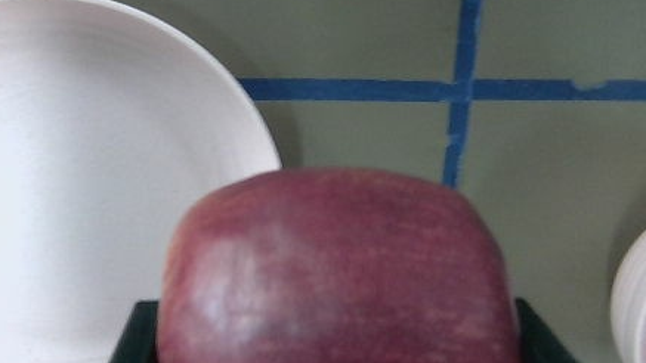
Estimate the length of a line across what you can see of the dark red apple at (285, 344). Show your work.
True span ≈ 6.6 cm
Opposite edges: (158, 344), (518, 344)
Span in the image = 518 − 158 = 360 px
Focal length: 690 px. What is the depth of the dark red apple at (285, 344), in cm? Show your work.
Depth = focal length × true span ÷ span in the image = 690 × 6.6 ÷ 360 = 12.7 cm
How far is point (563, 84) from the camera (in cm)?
32.8
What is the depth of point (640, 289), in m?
0.310
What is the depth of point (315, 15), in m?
0.308
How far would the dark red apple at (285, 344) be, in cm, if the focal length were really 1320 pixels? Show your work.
Depth = focal length × true span ÷ span in the image = 1320 × 6.6 ÷ 360 = 24.2 cm
